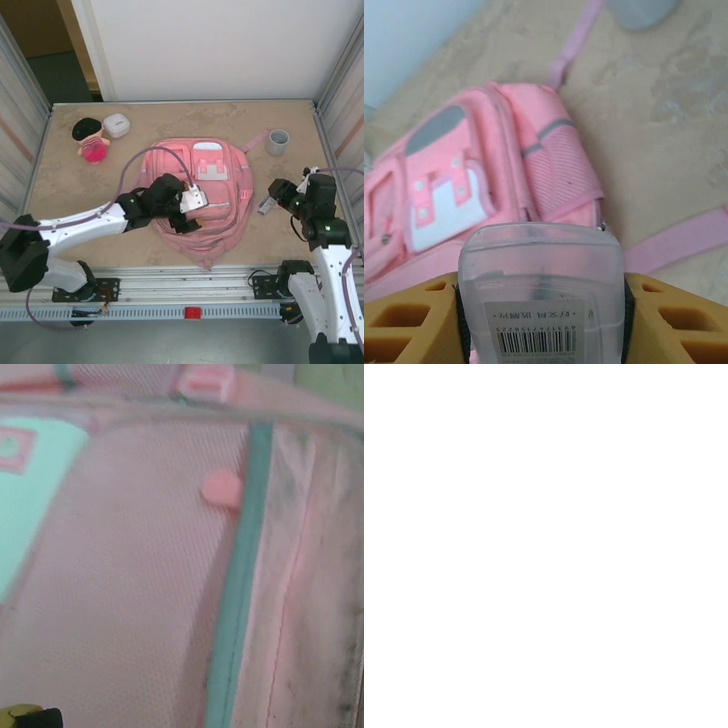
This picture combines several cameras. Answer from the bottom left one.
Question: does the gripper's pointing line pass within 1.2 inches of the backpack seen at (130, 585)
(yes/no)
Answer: no

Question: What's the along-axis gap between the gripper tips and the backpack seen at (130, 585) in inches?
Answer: roughly 2.9 inches

